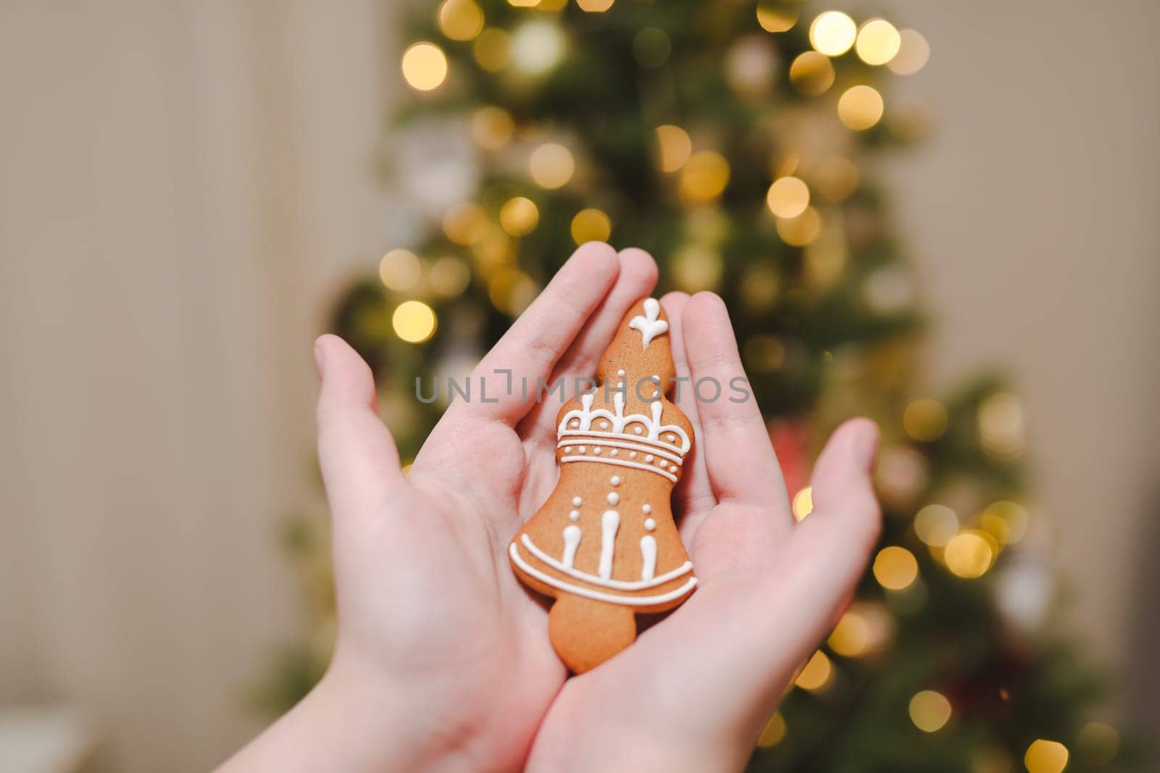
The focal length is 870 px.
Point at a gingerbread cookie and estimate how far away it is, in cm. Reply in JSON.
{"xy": [612, 500], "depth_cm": 25.3}
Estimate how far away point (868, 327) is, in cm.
35.9
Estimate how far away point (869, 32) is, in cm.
35.9
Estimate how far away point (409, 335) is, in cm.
35.1
